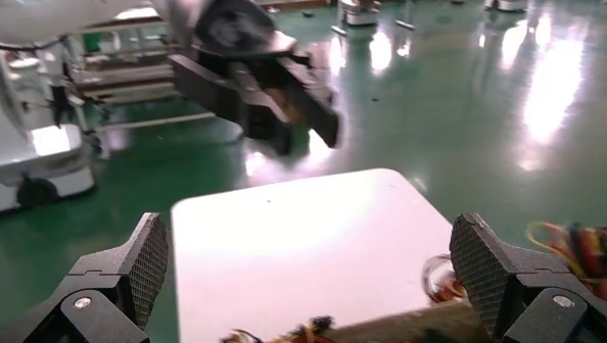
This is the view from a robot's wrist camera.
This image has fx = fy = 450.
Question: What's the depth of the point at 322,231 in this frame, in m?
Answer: 0.911 meters

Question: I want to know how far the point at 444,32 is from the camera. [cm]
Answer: 526.6 centimeters

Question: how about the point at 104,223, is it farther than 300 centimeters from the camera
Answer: no

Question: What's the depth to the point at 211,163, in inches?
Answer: 103.2 inches

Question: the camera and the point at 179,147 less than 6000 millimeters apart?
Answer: yes

